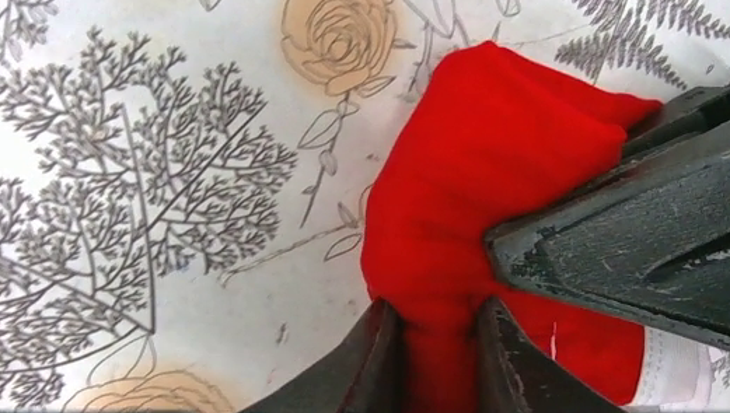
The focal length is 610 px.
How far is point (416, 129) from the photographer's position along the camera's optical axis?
13.9 centimetres

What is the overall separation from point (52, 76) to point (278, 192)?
49 millimetres

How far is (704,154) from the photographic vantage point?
120 millimetres

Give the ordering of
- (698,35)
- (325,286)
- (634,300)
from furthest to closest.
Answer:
(698,35)
(325,286)
(634,300)

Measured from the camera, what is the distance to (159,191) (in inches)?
5.34

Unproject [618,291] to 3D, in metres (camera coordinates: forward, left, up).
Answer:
(0.129, -0.057, -0.019)

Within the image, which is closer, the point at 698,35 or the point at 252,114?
the point at 252,114

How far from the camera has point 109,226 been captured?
0.439 feet

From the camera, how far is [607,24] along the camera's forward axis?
16.3 centimetres

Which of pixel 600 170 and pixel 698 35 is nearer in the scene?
pixel 600 170

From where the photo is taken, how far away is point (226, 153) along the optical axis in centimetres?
13.8

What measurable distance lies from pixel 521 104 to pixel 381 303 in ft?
0.177

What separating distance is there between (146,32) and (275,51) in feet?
0.084

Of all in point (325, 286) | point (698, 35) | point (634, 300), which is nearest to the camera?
point (634, 300)

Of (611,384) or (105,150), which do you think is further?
(611,384)

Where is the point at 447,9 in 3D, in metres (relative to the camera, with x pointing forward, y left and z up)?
(0.148, -0.020, 0.048)

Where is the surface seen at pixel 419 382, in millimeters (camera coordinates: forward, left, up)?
(133, -12, -39)

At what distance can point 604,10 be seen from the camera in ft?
0.532

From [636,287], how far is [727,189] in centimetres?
2.8

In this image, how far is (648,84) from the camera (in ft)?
0.562

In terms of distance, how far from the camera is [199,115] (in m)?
0.135

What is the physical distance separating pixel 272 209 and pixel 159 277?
2.9 cm

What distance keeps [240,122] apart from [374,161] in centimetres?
3.3
